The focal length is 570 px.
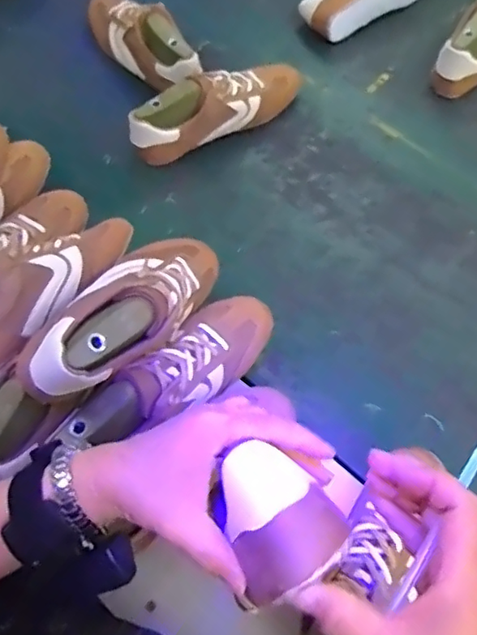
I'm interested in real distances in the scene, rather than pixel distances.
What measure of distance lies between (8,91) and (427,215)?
0.699m

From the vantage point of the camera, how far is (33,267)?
580mm

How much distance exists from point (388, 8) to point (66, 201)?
62.0 centimetres

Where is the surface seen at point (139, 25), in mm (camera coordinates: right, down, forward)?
(-146, -432, 832)

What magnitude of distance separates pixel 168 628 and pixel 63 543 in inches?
8.77

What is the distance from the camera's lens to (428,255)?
74.3cm

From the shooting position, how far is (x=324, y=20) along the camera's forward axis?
880 millimetres

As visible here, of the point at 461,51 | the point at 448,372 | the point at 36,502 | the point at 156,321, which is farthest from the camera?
the point at 461,51

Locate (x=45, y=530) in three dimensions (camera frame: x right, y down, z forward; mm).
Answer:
(-121, 133, 372)

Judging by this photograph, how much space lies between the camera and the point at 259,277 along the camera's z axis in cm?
73.3

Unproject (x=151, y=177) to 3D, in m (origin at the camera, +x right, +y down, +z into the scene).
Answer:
(-0.124, -0.199, 0.812)

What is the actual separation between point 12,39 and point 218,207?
20.40 inches

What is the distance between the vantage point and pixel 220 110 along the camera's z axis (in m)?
0.781

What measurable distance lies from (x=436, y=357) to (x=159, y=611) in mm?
425

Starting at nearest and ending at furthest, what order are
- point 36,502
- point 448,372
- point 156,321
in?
point 36,502 → point 156,321 → point 448,372

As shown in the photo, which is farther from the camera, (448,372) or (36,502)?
(448,372)

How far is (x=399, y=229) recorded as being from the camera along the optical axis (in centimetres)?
75.7

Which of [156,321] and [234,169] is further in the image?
[234,169]

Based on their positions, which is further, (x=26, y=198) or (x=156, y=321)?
(x=26, y=198)

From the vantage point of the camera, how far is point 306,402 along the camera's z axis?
2.228ft

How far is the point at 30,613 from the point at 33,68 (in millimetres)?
803

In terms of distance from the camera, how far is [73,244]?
2.032ft

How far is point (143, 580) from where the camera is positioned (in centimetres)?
54.6
